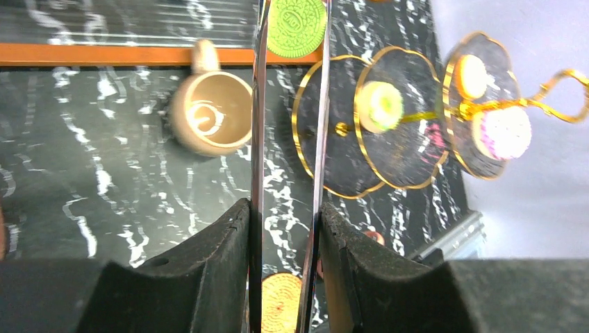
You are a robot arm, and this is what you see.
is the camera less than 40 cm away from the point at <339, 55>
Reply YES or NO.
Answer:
NO
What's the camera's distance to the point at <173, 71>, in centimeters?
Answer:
38.8 cm
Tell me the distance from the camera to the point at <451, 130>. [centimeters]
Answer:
30.7 cm
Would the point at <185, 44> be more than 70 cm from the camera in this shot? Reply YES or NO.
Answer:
NO
